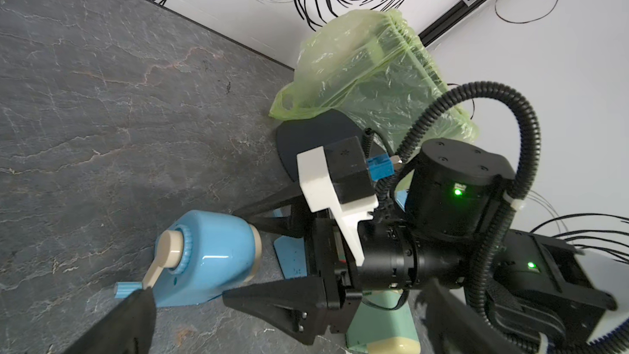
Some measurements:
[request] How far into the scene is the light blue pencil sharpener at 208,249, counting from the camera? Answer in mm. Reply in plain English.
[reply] The light blue pencil sharpener at 208,249 appears at a camera distance of 218mm.
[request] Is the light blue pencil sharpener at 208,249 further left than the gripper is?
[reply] Yep.
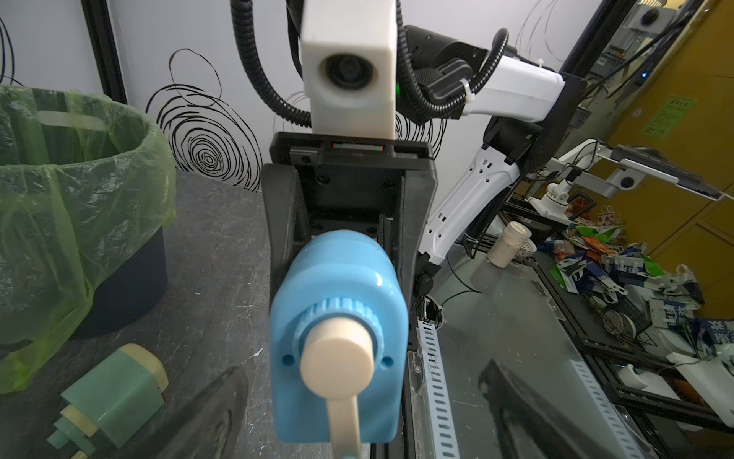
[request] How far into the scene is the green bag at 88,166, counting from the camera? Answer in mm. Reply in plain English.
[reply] The green bag at 88,166 appears at a camera distance of 235mm.
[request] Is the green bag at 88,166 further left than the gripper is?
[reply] Yep.
